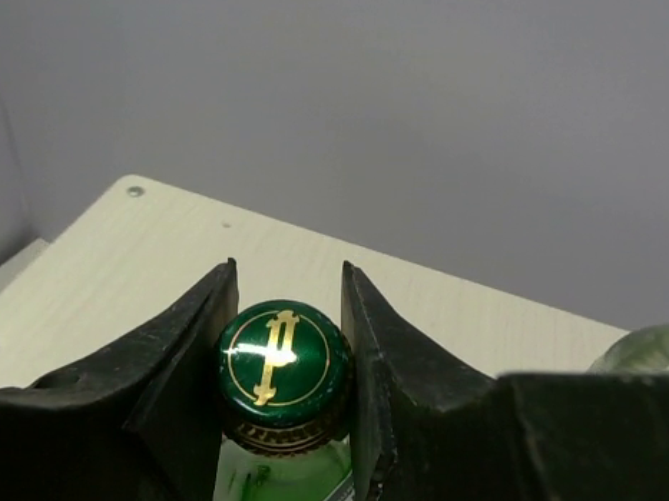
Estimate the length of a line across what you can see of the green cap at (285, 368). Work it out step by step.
Real span: about 2.8 cm
Edge pixels: (285, 301), (285, 453)
Span in the image = 453 - 301 = 152 px
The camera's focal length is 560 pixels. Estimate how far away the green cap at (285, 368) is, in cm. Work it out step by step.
Depth = focal length * real span / span in the image = 560 * 2.8 / 152 = 10.3 cm
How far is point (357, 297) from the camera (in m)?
0.12
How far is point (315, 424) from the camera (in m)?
0.10
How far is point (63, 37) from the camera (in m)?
0.61
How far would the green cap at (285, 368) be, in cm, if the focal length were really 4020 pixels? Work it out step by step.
Depth = focal length * real span / span in the image = 4020 * 2.8 / 152 = 74.1 cm
